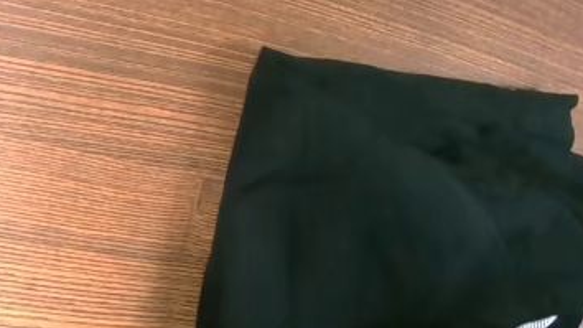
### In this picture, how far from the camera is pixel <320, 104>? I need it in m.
~0.310 metres

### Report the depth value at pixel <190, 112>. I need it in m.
~0.287 metres

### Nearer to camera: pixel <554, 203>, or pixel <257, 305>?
pixel <257, 305>

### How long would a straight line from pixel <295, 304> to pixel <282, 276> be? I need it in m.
~0.019 metres

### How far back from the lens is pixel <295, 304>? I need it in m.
~0.307 metres

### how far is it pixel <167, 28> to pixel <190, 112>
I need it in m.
~0.045 metres

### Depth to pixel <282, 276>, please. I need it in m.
~0.303 metres

